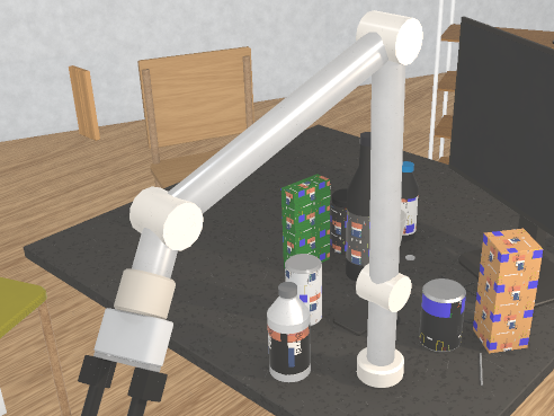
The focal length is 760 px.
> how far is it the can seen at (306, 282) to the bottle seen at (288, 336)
0.5 feet
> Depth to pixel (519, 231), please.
4.1 feet
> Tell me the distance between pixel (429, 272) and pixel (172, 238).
2.6 feet
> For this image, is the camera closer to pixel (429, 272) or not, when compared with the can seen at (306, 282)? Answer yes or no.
no
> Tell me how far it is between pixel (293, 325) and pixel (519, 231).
1.4 feet
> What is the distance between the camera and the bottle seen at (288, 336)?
3.9 feet
